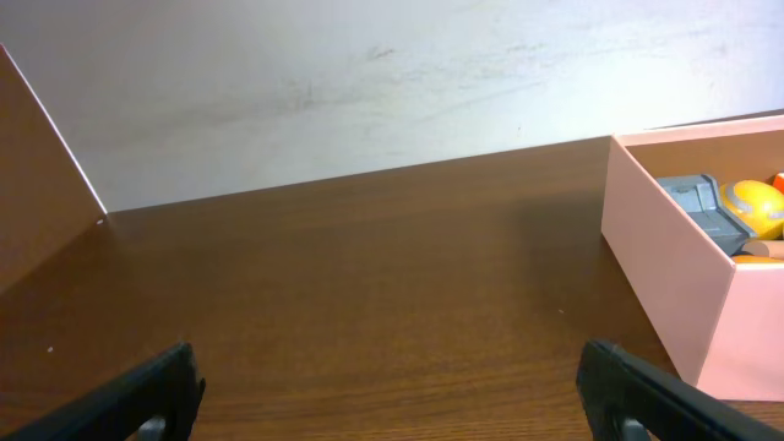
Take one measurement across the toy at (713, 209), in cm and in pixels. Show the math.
Physical span ~ 6.6 cm
Edge pixels: (681, 176), (744, 241)
Span in the image = sqrt((744 - 681)**2 + (241 - 176)**2) = 91 px
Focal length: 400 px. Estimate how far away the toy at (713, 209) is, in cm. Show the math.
Distance from the camera = focal length * physical span / span in the image = 400 * 6.6 / 91 = 29.0 cm
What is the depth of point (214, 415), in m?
0.290
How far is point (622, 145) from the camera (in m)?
0.347
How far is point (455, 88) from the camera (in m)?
0.564
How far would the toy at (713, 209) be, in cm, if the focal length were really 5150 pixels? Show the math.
Distance from the camera = focal length * physical span / span in the image = 5150 * 6.6 / 91 = 373.5 cm
